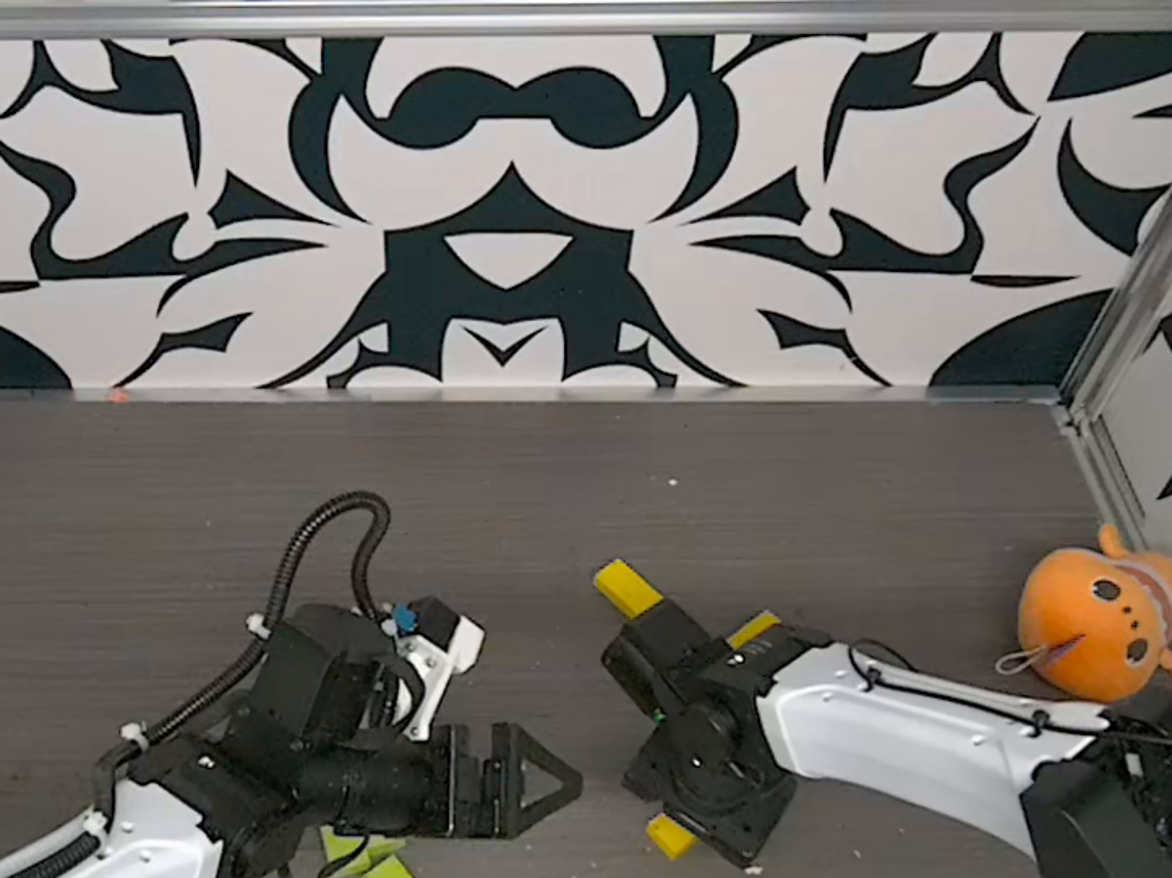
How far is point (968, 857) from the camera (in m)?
0.93
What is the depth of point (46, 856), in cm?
52.3
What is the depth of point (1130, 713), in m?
0.53
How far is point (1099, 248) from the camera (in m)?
1.14
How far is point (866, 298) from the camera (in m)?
1.19
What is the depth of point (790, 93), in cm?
101.9
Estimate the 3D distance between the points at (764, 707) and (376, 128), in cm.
62.7
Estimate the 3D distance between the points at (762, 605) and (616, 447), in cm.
24.6
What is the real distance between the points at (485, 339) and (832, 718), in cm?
67.9
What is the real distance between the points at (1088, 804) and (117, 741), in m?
0.46
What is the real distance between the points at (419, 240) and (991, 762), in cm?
74.7
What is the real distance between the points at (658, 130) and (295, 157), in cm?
31.3
